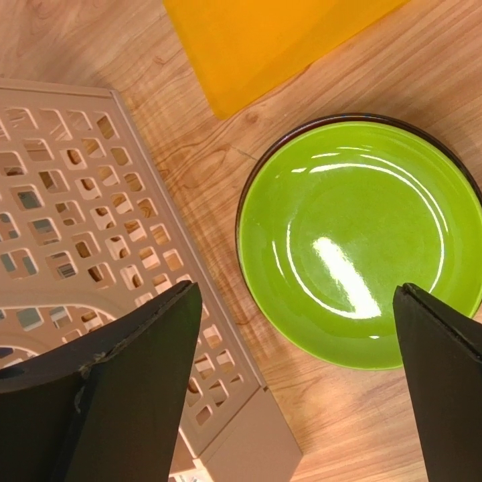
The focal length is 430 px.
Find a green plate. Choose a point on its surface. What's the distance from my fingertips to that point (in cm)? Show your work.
Where the fingertips would meet: at (293, 289), depth ≈ 14.9 cm
Green plate: at (364, 241), depth ≈ 26.9 cm
Ahead = object depth − fingertip depth = 26.9 − 14.9 = 12.0 cm
Right of the fingertips ≈ 4.3 cm
Down from the fingertips ≈ -1.6 cm
Total distance = √(ahead² + right² + down²) = √(12.0² + 4.3² + (-1.6)²) = 12.8 cm
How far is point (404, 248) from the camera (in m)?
0.260
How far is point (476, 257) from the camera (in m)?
0.234
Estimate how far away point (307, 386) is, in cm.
32.1
